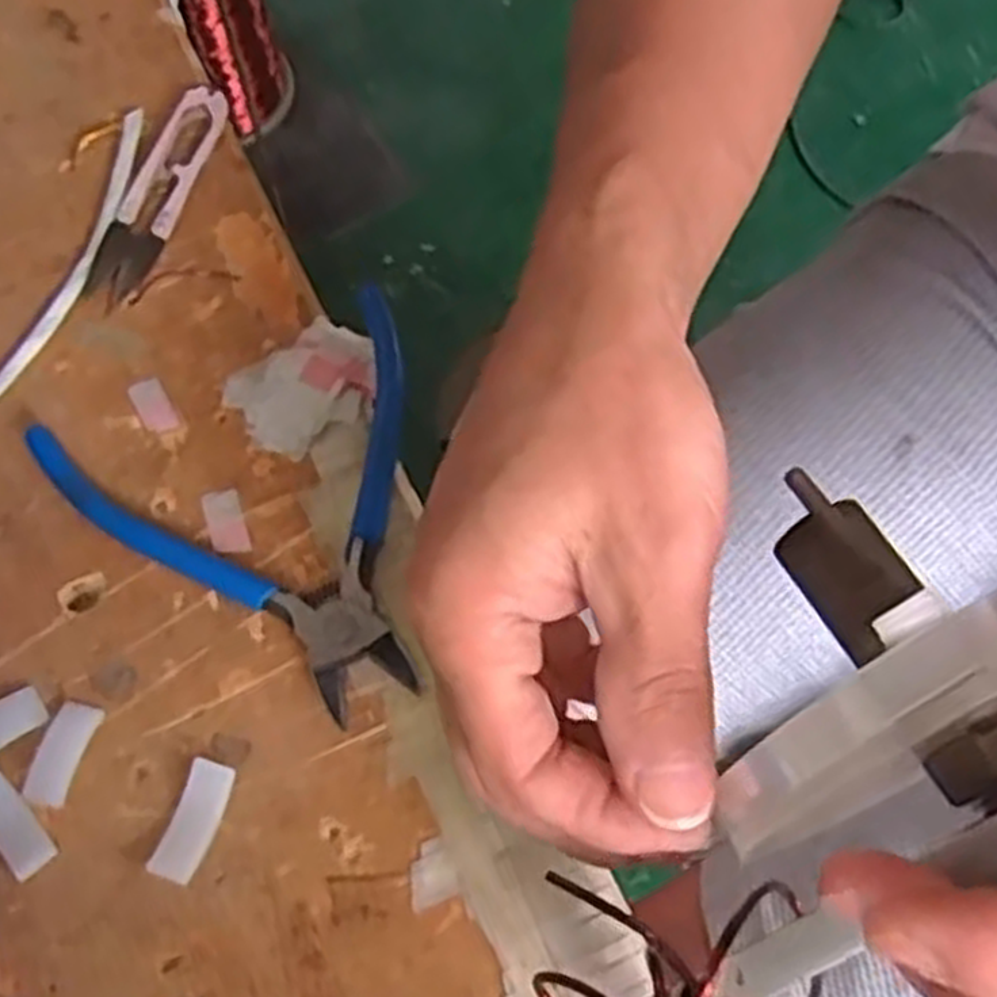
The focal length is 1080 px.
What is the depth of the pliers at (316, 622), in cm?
33.8
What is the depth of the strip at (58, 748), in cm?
31.3
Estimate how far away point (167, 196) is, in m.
0.392
